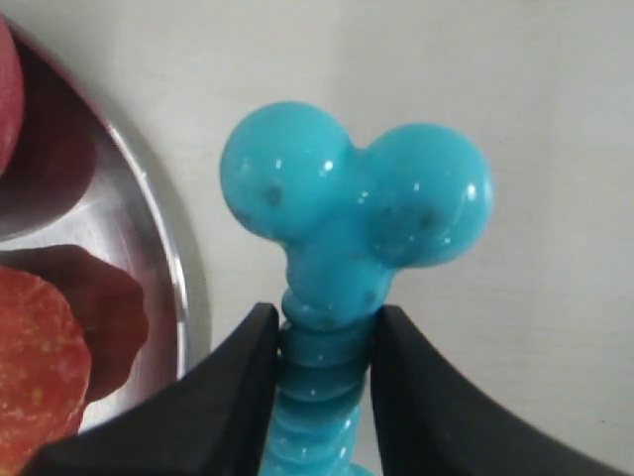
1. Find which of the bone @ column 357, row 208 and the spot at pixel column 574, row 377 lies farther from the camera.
In terms of distance to the camera, between the bone @ column 357, row 208 and the spot at pixel column 574, row 377 the larger belongs to the spot at pixel column 574, row 377.
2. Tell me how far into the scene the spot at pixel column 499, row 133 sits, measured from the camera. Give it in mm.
Measured from the camera, the spot at pixel column 499, row 133 is 200 millimeters away.
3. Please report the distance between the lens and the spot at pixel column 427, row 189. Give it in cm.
From the lens, the spot at pixel column 427, row 189 is about 8.9 centimeters away.
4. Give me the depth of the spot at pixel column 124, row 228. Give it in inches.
From the viewpoint of this photo, the spot at pixel column 124, row 228 is 6.9 inches away.
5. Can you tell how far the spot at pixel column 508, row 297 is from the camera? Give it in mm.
The distance between the lens and the spot at pixel column 508, row 297 is 198 millimeters.
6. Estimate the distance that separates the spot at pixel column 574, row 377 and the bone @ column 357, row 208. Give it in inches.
A string stretched from the spot at pixel column 574, row 377 to the bone @ column 357, row 208 would measure 6.2 inches.
